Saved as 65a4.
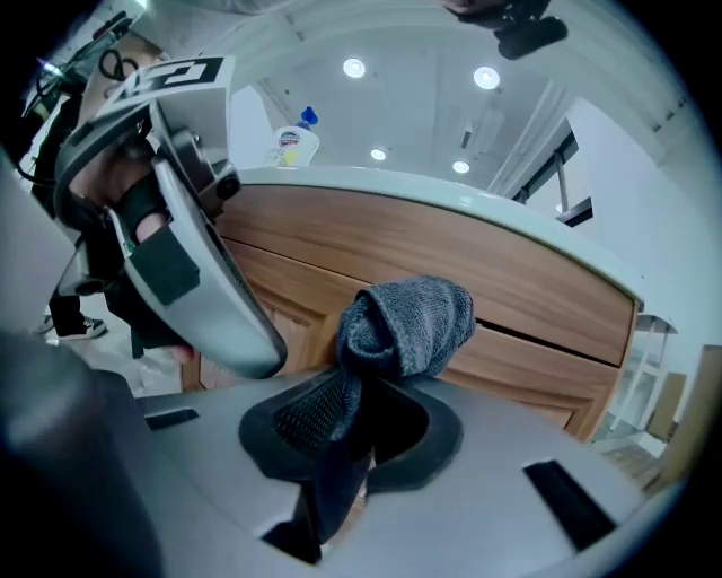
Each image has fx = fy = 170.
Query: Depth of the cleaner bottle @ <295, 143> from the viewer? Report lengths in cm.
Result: Measured from the camera, the cleaner bottle @ <295, 143> is 24.4 centimeters away.
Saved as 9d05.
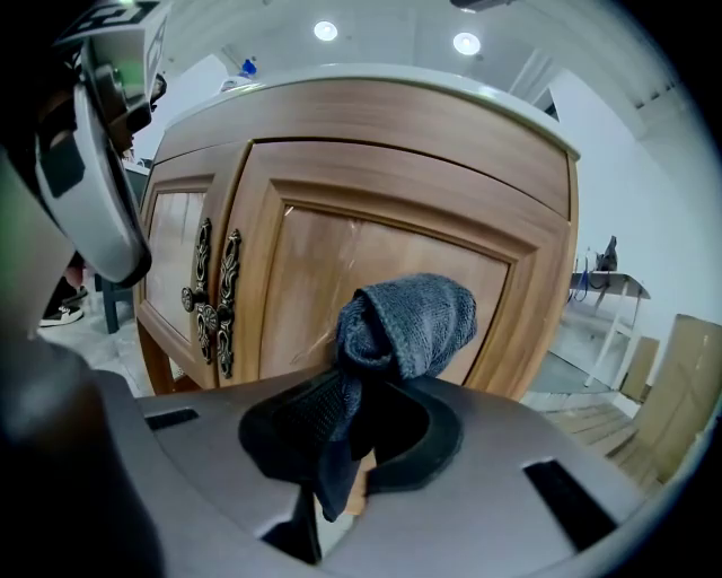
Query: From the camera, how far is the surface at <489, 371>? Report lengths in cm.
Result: The scene depth at the surface at <489, 371> is 10.1 centimeters.
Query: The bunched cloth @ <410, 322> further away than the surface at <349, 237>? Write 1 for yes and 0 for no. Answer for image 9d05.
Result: 0
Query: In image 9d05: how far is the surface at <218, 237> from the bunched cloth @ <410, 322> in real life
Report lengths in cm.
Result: distance from the bunched cloth @ <410, 322> to the surface at <218, 237> is roughly 16.4 centimeters
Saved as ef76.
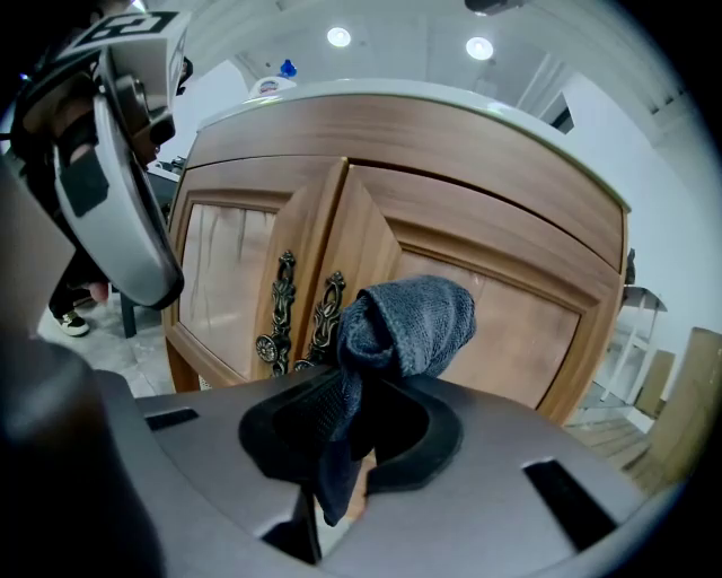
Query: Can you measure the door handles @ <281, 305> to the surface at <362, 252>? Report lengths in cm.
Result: Straight-line distance, the door handles @ <281, 305> to the surface at <362, 252>: 7.2 centimeters.
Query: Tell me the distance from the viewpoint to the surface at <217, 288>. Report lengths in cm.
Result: Along the camera's viewing axis, the surface at <217, 288> is 15.8 centimeters out.
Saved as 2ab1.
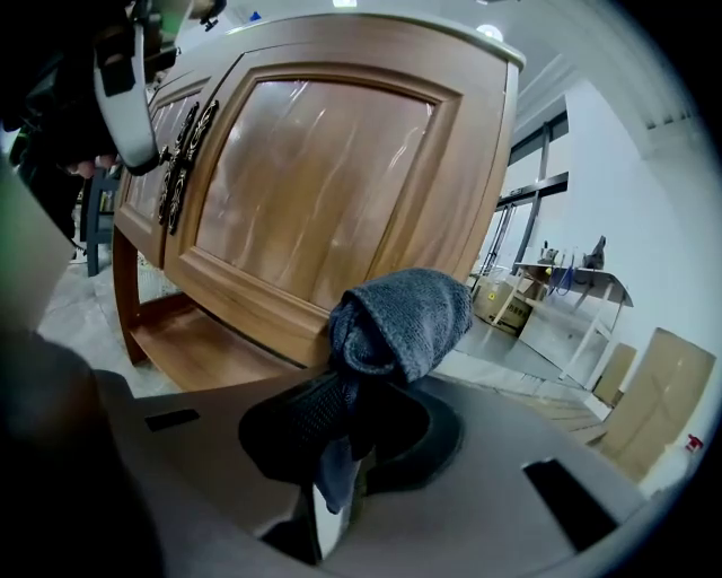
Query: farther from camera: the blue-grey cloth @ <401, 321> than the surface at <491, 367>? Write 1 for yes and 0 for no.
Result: 0
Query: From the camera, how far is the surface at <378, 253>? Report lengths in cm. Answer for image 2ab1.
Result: The surface at <378, 253> lies at roughly 11.0 centimeters from the camera.
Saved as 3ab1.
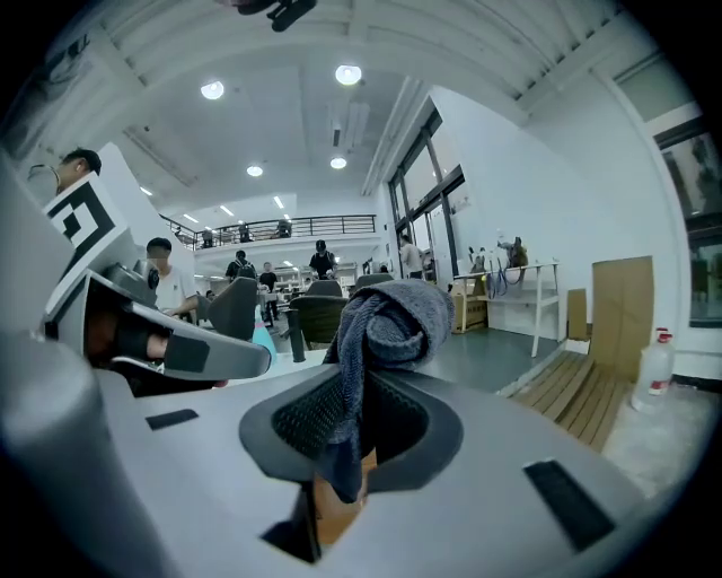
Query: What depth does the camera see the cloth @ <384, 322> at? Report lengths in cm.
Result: In camera coordinates, the cloth @ <384, 322> has a depth of 9.4 centimeters.
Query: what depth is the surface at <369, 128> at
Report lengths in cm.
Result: Seen from the camera, the surface at <369, 128> lies at a depth of 388.9 centimeters.
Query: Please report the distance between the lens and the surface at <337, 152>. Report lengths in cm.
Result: The camera is separated from the surface at <337, 152> by 482.1 centimeters.
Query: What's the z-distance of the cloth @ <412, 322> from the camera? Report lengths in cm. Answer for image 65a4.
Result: The cloth @ <412, 322> has a depth from the camera of 8.4 centimeters.
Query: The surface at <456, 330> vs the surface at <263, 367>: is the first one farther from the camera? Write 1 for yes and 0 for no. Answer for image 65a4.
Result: 1
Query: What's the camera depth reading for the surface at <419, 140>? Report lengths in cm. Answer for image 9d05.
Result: Seen from the camera, the surface at <419, 140> lies at a depth of 9.3 centimeters.
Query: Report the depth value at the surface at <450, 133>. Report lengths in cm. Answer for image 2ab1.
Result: From the lens, the surface at <450, 133> is about 8.5 centimeters away.
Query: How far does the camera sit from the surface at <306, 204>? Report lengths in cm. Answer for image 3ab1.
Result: The camera is separated from the surface at <306, 204> by 580.0 centimeters.
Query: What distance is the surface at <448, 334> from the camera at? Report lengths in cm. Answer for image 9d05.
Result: The scene depth at the surface at <448, 334> is 8.6 centimeters.
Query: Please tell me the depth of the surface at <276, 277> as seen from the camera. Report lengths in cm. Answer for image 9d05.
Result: Along the camera's viewing axis, the surface at <276, 277> is 12.4 centimeters out.
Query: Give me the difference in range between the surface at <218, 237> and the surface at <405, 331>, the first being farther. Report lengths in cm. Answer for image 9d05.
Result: The range offset of the surface at <218, 237> beyond the surface at <405, 331> is 4.2 centimeters.
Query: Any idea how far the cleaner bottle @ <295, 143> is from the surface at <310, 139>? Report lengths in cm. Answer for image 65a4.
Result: The cleaner bottle @ <295, 143> and the surface at <310, 139> sit about 3.3 centimeters from each other.
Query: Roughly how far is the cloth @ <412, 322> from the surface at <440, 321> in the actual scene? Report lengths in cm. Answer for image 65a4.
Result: The estimated distance from the surface at <440, 321> to the cloth @ <412, 322> is 1.7 centimeters.
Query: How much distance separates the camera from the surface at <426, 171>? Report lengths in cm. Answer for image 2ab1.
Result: The distance from the camera to the surface at <426, 171> is 9.5 centimeters.
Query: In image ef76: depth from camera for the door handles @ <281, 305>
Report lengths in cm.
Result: The door handles @ <281, 305> appear at a camera distance of 12.2 centimeters.
